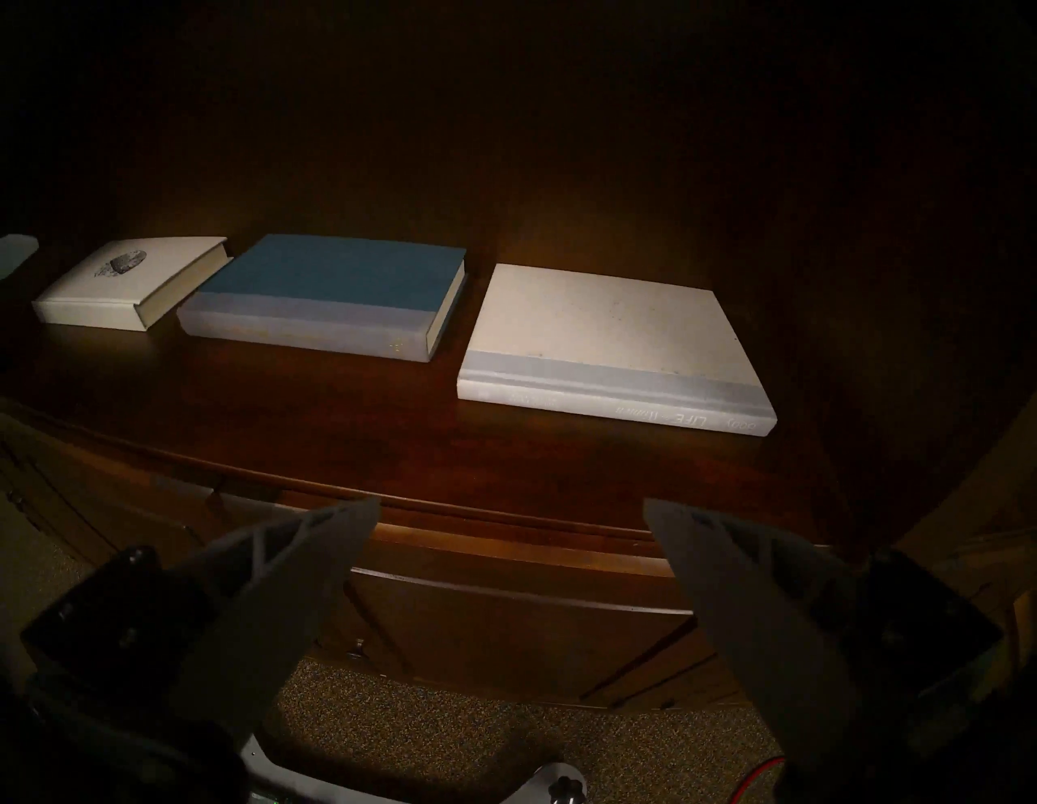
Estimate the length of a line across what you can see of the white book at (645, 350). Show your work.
True span ~ 23.6 cm
Edges: (473, 329), (750, 364)
Span in the image = sqrt((750 - 473)**2 + (364 - 329)**2) = 279 px
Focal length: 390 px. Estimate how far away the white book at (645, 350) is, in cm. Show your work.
Depth = focal length * true span / span in the image = 390 * 23.6 / 279 = 33.0 cm
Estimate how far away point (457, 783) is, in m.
0.632
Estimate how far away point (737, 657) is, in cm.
7.0
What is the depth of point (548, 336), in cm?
32.8
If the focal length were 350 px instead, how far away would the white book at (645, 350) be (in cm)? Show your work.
Depth = focal length * true span / span in the image = 350 * 23.6 / 279 = 29.6 cm
